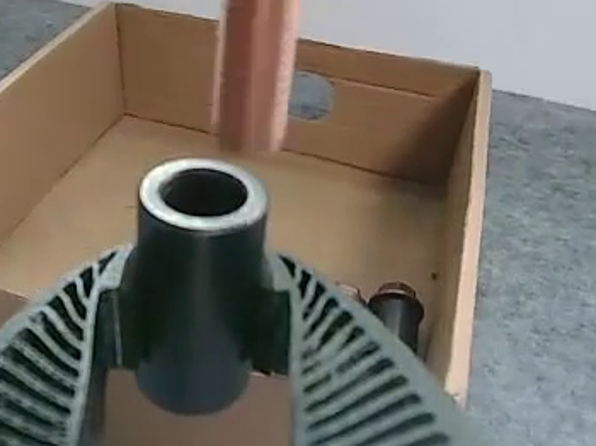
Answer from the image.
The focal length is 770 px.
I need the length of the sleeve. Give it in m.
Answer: 0.040
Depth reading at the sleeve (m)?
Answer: 0.113
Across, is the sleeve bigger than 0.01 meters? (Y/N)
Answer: Y.
